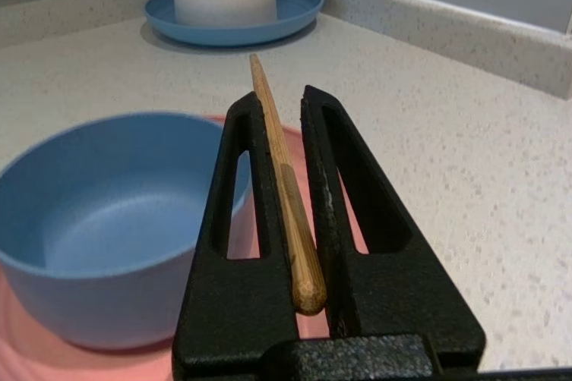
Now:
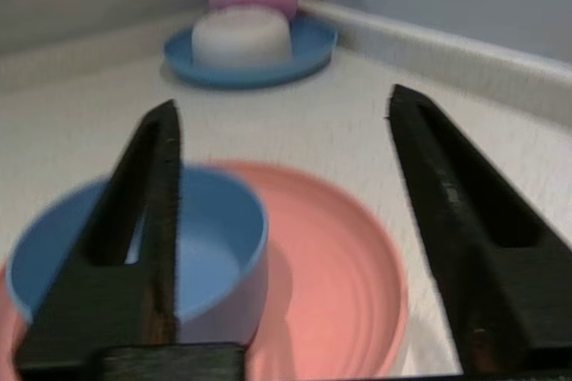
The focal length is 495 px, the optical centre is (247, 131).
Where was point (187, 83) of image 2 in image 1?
[169, 42]
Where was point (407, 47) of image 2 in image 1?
[394, 11]
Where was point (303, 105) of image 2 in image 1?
[287, 67]
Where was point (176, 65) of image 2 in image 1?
[158, 25]
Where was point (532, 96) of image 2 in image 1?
[518, 60]
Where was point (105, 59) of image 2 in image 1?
[84, 19]
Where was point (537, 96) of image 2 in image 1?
[523, 61]
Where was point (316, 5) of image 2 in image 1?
out of view
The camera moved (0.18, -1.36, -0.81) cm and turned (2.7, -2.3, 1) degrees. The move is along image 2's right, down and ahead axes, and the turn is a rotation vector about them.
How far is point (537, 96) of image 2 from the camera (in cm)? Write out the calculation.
Match in image 1: (523, 61)
Lens distortion: small
Without the rotation = (523, 61) rotated by (-2.7, 2.3, -1) degrees = (547, 78)
Parallax in y = 78 - 96 = -18 px
Pixels from centre = 78 - 131 = -53 px
Depth = (focal length * move down - pixels from centre * move ahead) / parallax = (495 * (-1.36) - (-53) * (-0.81)) / (-18) = (-673.2 - 42.93) / (-18) = -716.13 / (-18) = 39.8 cm
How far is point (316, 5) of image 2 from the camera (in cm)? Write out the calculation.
Match in image 1: out of view, so can't triangulate
Depth by eye ~ 61.6 cm
